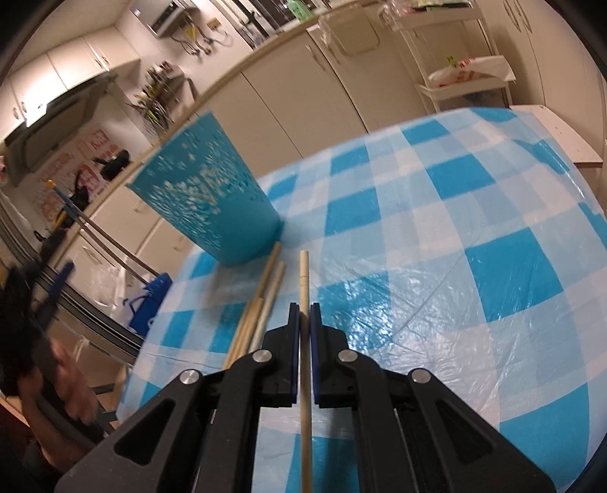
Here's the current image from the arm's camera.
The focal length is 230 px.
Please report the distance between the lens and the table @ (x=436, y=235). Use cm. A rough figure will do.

15

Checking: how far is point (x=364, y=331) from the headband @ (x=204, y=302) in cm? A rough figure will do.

headband not found

